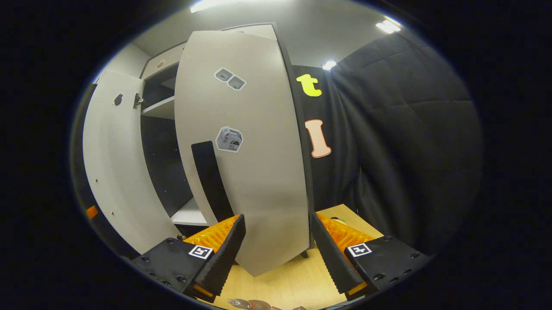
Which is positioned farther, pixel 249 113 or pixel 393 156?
pixel 393 156

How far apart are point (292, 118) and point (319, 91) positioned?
1.01 m

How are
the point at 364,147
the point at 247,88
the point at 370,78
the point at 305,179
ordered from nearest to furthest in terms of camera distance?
the point at 247,88 → the point at 305,179 → the point at 370,78 → the point at 364,147

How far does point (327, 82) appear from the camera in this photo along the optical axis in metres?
1.05

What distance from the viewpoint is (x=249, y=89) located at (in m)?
0.23

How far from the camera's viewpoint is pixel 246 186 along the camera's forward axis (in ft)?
0.83

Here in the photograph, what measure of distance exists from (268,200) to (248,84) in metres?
0.28

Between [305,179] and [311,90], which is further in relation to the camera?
[311,90]

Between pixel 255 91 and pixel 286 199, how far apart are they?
27.5cm

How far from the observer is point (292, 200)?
313 millimetres

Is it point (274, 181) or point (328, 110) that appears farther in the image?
point (328, 110)

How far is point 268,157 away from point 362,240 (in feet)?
0.75

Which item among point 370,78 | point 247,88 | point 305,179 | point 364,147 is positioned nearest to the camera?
point 247,88

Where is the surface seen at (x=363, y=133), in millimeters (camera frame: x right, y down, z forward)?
(659, -212, 875)

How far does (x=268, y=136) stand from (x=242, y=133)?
52 mm

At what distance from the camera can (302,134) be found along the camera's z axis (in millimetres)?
300

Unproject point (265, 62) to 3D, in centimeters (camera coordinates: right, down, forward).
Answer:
(-2.5, -24.7, 23.9)

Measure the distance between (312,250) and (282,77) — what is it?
29.36 inches

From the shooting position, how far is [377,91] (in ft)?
2.03

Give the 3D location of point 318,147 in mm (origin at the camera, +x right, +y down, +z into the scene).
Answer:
(314, -90, 998)

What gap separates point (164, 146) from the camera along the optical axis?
0.48 m

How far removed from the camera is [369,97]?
2.353 ft

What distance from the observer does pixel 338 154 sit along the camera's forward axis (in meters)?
1.02
